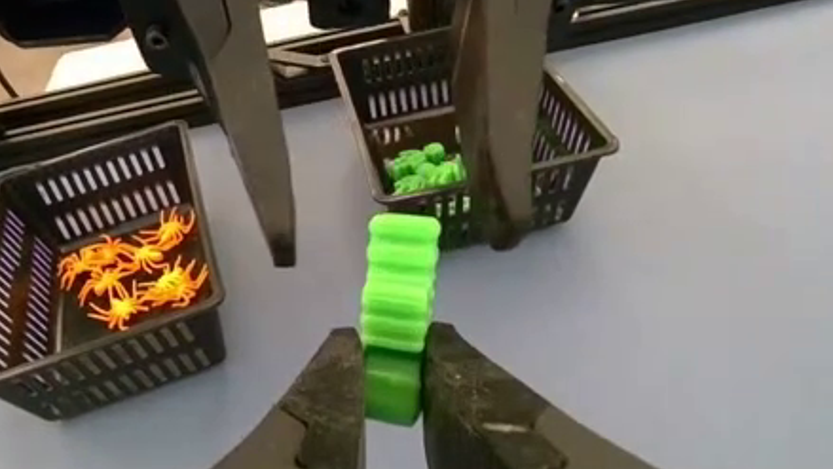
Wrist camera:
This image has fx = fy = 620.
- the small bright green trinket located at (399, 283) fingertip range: 0.018 m.
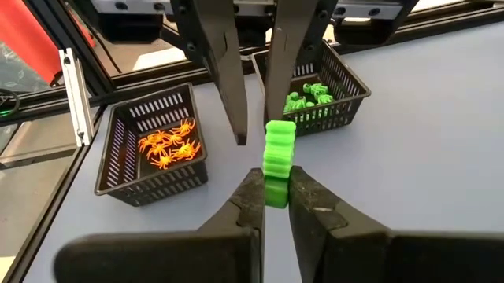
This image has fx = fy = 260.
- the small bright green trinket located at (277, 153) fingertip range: 0.019 m.
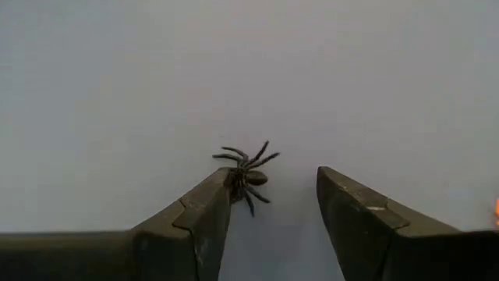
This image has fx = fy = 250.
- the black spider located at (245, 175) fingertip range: 0.012 m.
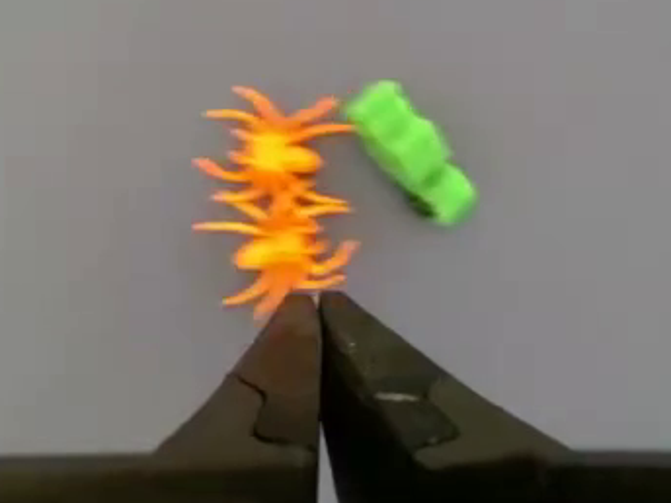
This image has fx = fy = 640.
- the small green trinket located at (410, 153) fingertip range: 0.049 m.
